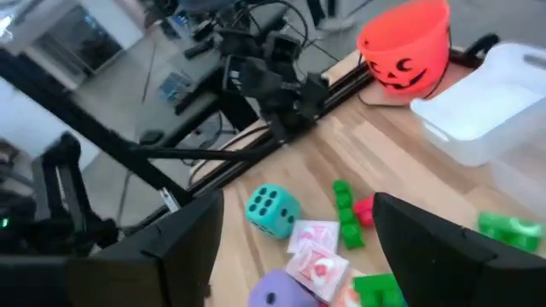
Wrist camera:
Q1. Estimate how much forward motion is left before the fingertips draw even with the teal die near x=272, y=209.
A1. In the gripper's forward direction, the gap from the tips to the teal die near x=272, y=209 measures 13.7in.

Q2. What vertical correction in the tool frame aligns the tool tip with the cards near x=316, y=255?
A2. For the arm to point straight at the cards near x=316, y=255, its up/down shift in the tool frame is 10.2in down.

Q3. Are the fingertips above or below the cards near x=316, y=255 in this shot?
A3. In the shot, the fingertips are above the cards near x=316, y=255.

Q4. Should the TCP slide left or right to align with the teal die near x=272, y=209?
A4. To line up with the teal die near x=272, y=209, the gripper must shift left.

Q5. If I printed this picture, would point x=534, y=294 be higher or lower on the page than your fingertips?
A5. In the picture, point x=534, y=294 appears lower than the fingertips.

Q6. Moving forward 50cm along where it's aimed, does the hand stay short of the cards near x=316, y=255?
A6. nope

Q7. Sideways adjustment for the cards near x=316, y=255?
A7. Seen from the wrist camera, the cards near x=316, y=255 is offset from the fingertips by 2.3in right.

